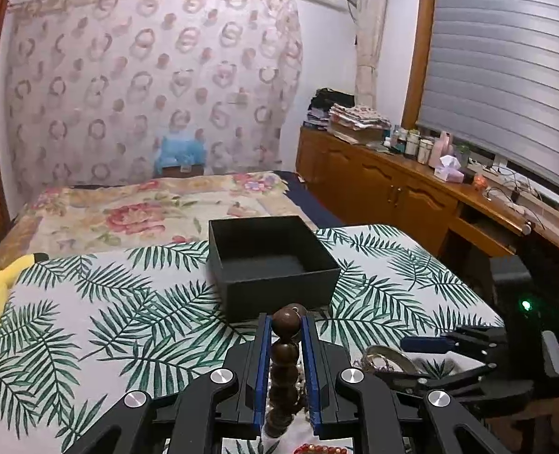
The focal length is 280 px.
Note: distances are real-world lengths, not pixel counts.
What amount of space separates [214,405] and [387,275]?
38.0cm

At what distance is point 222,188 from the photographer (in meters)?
1.398

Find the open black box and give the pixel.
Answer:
(271, 265)

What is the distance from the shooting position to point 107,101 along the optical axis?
1563 millimetres

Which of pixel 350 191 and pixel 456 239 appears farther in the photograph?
pixel 350 191

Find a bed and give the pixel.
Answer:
(141, 215)

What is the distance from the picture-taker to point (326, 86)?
7.147ft

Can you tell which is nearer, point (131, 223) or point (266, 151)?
point (131, 223)

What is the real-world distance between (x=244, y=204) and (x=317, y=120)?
1.268 meters

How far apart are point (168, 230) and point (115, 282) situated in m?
0.713

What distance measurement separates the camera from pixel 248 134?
2126 mm

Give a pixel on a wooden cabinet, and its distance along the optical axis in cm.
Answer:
[379,187], 159.1 cm

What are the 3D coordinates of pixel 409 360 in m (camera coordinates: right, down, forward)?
(0.138, 0.139, 0.251)

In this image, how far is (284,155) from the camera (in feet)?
7.768

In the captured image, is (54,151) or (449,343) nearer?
(449,343)

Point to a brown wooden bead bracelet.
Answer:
(285, 364)

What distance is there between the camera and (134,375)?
0.206 meters

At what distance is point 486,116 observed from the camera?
1.286 metres

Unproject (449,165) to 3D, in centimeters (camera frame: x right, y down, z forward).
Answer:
(87.7, -34.0, 125.5)

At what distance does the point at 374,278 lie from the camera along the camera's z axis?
387 mm

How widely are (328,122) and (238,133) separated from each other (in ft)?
2.278
